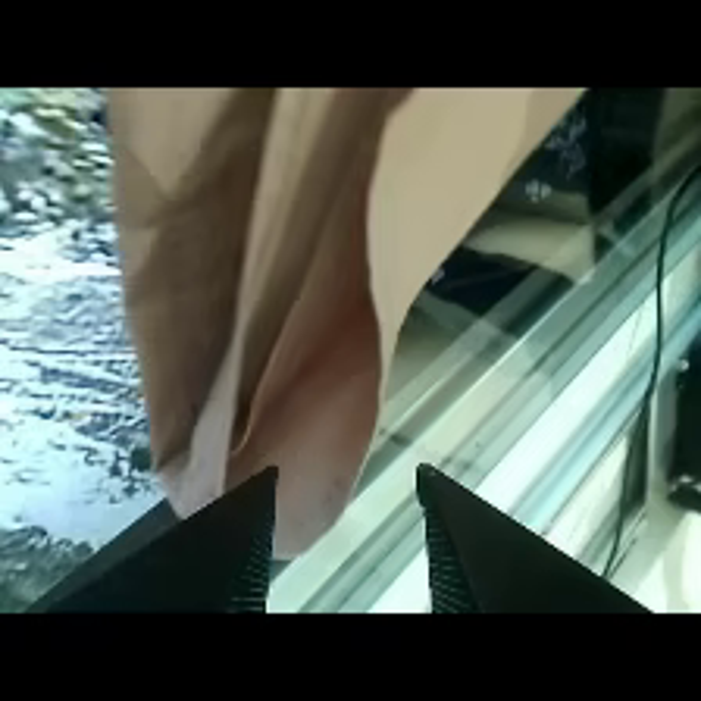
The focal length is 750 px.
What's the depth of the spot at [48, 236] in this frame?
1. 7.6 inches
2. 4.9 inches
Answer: 1.
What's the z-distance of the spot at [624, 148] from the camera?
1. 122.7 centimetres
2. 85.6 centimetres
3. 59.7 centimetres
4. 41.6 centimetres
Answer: 4.
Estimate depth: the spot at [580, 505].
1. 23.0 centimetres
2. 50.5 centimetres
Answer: 2.
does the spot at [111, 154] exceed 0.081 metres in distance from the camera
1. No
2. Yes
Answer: 2.
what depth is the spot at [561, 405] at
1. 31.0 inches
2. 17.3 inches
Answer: 2.
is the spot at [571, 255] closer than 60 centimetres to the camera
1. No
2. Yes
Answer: 2.
